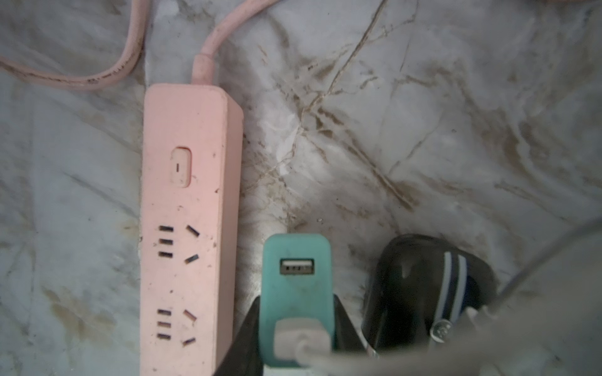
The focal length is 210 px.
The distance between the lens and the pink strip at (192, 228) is 10.7 cm.
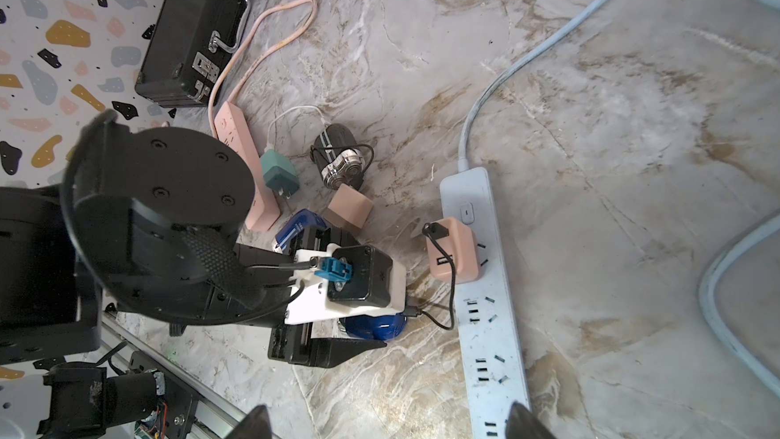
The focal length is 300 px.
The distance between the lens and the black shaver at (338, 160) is 33.6 cm.
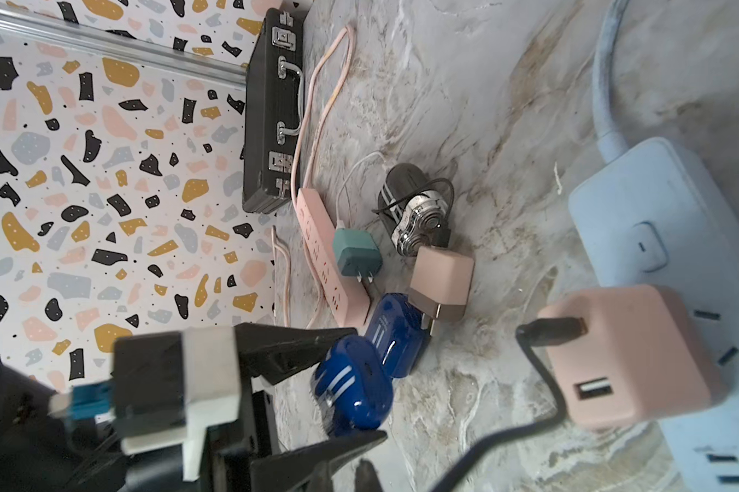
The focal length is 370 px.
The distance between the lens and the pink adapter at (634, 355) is 11.4 cm.
